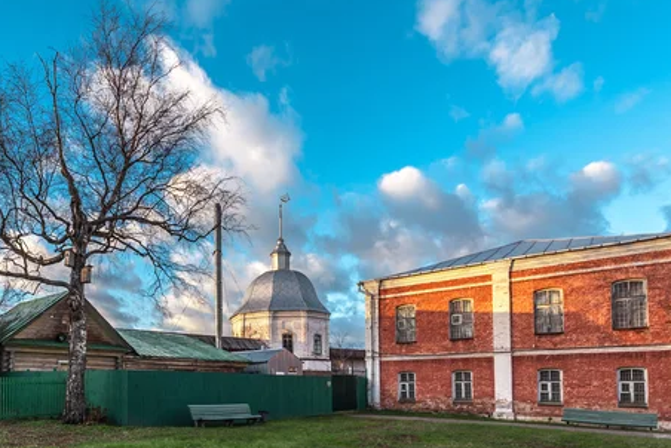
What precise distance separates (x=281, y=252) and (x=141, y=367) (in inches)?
1165

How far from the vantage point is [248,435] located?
17076 millimetres

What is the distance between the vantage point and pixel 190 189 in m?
20.6

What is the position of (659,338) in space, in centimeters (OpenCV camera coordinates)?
(1082, 385, 2305)

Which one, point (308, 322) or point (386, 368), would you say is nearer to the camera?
point (386, 368)

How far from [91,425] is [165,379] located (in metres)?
2.63

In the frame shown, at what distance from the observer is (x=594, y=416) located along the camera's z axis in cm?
2324

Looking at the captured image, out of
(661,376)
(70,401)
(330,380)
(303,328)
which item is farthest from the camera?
(303,328)

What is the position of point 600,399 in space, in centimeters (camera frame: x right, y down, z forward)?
(930, 620, 2413)

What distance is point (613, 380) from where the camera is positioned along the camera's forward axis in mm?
23909

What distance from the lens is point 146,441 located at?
566 inches

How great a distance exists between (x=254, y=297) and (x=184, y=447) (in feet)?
138

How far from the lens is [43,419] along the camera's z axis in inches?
789

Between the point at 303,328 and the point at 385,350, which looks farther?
the point at 303,328

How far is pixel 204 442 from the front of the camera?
1440cm

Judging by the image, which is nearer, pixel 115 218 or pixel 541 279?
pixel 115 218

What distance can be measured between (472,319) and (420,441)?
11.7m

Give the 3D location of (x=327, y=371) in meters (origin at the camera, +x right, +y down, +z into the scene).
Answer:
(-0.62, 10.73, 48.72)

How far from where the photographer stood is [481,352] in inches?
1078

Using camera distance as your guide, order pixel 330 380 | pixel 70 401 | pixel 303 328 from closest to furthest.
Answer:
1. pixel 70 401
2. pixel 330 380
3. pixel 303 328

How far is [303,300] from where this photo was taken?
53916 mm

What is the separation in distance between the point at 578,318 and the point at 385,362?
9.26 metres

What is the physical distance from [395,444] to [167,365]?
51.7ft
